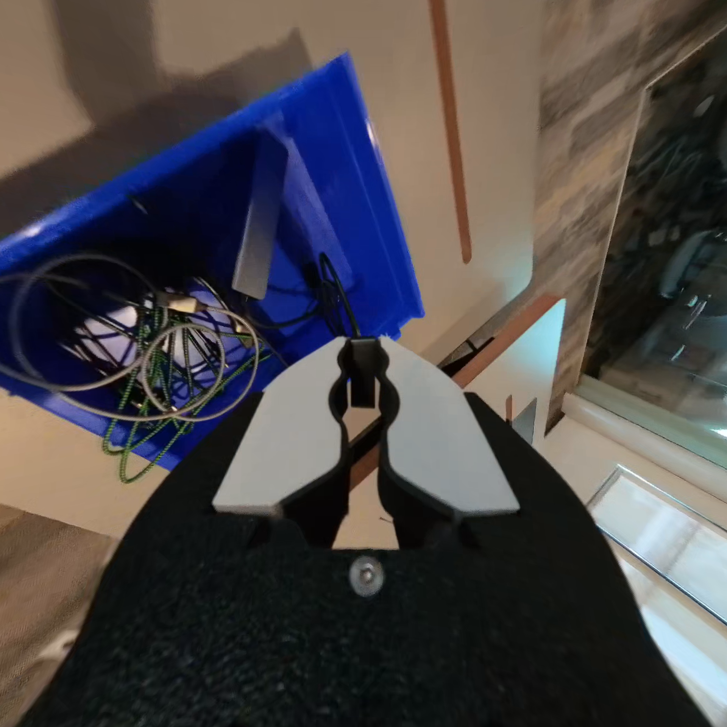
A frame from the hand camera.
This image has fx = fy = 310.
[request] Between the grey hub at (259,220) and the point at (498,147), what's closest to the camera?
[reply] The grey hub at (259,220).
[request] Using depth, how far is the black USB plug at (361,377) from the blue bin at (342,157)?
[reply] 206 millimetres.
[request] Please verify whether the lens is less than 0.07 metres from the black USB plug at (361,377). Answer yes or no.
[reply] No.
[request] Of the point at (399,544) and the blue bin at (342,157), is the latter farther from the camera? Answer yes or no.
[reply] No.
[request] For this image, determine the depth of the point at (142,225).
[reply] 238 millimetres.
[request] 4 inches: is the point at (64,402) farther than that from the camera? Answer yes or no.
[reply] Yes.
